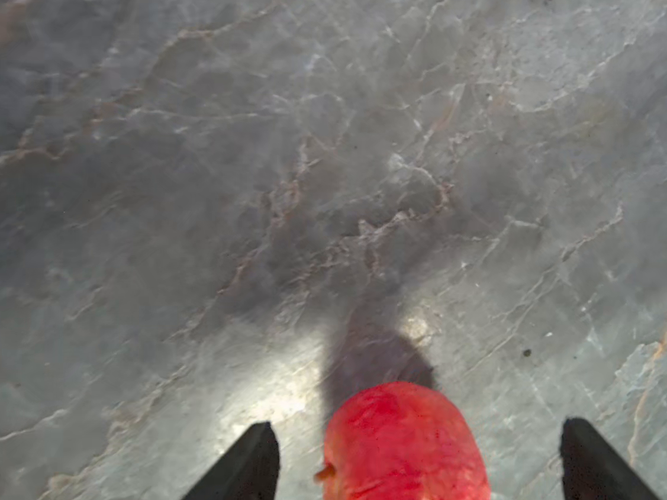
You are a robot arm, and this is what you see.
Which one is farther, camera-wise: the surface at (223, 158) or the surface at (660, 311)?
The surface at (660, 311)
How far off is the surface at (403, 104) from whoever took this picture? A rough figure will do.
14 centimetres
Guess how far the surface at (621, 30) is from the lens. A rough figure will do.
14 centimetres
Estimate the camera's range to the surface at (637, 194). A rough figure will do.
15 centimetres
